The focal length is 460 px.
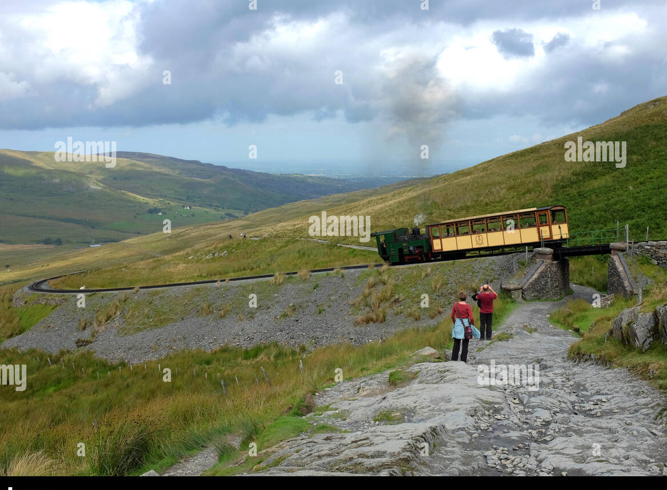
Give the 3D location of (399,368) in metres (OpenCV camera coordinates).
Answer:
(1.98, 3.73, 13.85)

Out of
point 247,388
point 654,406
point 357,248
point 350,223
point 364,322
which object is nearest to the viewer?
point 654,406

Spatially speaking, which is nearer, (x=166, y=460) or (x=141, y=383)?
(x=166, y=460)

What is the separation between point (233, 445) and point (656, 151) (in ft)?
201

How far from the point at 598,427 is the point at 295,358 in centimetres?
1944

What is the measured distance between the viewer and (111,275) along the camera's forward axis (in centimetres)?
6069

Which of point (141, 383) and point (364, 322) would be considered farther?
point (364, 322)

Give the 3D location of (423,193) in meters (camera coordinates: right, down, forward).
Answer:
(14.31, -8.14, 73.86)

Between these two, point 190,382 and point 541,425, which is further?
point 190,382

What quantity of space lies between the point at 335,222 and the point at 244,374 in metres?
51.2

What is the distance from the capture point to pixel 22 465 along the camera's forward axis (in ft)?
26.7

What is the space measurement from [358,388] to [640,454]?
771 centimetres

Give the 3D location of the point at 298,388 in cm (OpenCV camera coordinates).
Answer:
(-103, 427, 1369)

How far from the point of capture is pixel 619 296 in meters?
22.5

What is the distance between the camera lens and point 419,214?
62659mm

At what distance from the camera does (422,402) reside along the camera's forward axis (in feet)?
31.7

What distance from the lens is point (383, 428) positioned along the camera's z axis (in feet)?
26.3

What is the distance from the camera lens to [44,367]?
104ft

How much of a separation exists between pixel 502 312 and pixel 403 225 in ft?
120

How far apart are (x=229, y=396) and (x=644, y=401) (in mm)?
11882

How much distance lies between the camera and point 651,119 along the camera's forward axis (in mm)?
64081

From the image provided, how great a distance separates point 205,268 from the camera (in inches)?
2256

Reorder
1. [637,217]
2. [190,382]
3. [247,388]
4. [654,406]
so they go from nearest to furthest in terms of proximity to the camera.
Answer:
[654,406]
[247,388]
[190,382]
[637,217]
